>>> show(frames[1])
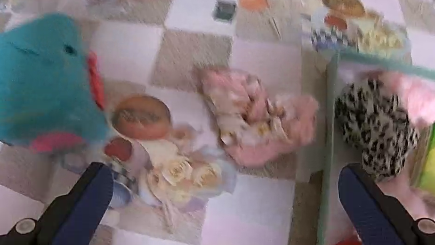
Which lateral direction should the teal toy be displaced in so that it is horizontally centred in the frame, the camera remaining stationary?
right
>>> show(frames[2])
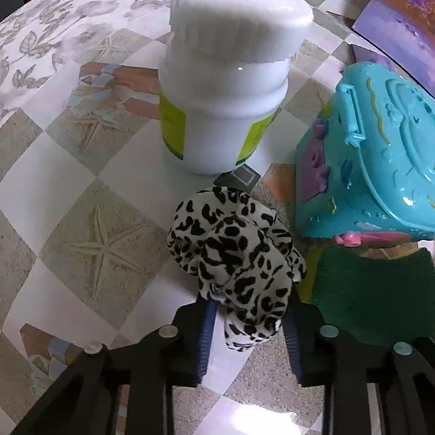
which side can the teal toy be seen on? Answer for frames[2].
right
